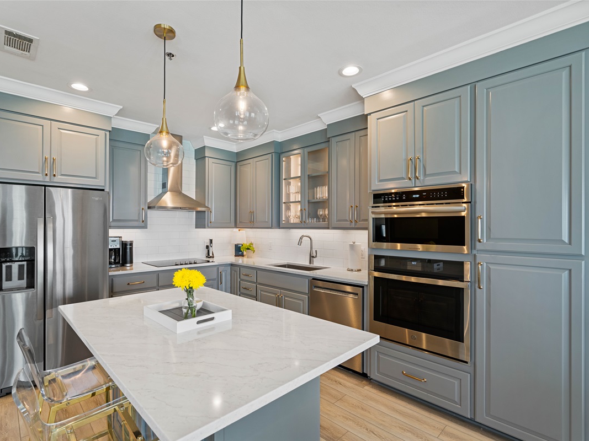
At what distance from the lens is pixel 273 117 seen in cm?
355

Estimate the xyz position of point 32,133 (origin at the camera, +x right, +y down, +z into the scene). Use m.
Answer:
(-2.31, -0.77, 2.79)

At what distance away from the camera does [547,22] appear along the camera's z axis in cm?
193

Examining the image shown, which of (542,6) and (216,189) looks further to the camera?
(216,189)

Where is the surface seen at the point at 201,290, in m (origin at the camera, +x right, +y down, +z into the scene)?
(-0.74, 0.56, 2.57)

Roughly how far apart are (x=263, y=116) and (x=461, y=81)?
1.58 metres

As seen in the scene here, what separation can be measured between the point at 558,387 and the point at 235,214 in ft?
12.3

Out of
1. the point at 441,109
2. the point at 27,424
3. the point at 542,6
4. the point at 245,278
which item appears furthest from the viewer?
the point at 245,278

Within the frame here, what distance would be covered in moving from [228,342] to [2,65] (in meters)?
2.67

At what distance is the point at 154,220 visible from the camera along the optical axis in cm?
423

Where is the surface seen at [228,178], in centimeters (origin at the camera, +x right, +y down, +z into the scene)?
(-94, -59, 462)

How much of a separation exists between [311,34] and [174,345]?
1.93m

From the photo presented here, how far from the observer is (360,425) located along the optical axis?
7.51 feet

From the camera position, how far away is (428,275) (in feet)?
8.07

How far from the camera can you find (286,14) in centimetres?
184

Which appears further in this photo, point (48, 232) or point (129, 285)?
point (129, 285)

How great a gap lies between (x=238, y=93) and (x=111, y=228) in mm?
2911

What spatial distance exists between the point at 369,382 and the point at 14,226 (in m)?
3.26

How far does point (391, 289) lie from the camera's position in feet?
8.76

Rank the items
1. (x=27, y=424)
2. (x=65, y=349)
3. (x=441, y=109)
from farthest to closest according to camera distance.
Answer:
(x=65, y=349) → (x=441, y=109) → (x=27, y=424)

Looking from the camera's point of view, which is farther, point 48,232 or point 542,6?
point 48,232

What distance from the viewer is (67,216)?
283cm

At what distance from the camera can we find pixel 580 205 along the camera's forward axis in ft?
6.11
